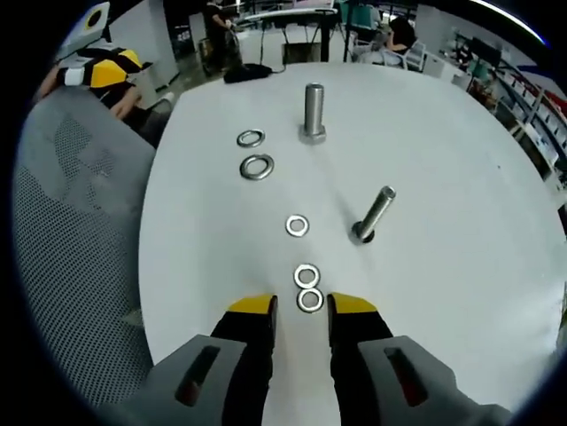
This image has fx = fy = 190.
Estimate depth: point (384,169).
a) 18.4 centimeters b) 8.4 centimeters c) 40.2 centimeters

a

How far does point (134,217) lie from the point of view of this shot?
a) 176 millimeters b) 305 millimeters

a

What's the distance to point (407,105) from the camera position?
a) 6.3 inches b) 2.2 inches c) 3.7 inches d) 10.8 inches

d

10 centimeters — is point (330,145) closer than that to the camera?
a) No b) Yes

a

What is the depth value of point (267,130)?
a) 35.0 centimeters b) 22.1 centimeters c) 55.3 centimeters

b

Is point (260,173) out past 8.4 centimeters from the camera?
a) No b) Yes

b

